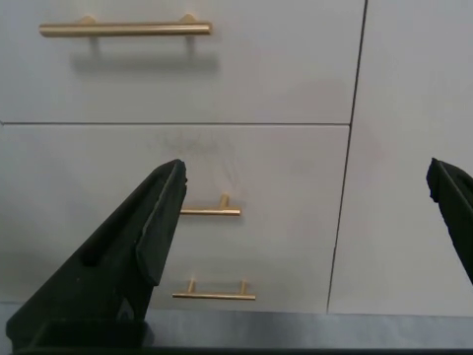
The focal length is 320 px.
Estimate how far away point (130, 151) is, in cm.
39.3
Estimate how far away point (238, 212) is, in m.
0.429
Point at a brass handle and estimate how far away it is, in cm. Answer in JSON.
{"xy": [184, 28], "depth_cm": 26.2}
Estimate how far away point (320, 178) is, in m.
0.421
